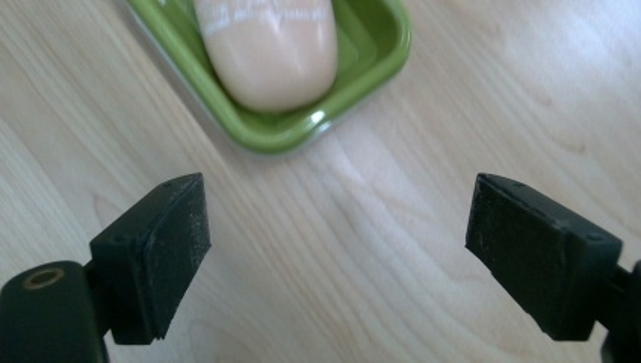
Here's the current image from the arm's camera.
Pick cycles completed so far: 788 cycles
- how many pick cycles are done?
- 788 cycles are done so far.
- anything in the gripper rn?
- nothing, jaws open and empty
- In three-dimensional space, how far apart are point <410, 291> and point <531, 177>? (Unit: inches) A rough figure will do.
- 4 inches.
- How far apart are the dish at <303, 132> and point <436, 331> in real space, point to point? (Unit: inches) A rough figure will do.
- 5 inches.
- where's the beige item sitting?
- It's in the green tray.
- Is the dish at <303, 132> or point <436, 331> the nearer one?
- The dish at <303, 132>.
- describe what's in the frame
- A green tray with a rounded beige object in it sits on a light wood-grain surface, with two black gripper jaws at the lower left and right.
